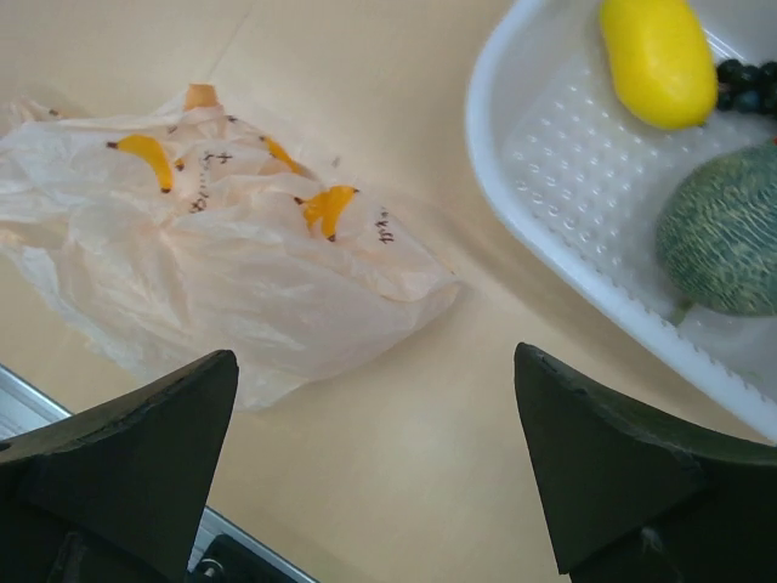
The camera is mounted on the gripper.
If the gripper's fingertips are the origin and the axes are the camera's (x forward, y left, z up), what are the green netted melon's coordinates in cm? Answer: 15.2, -21.2, 5.6
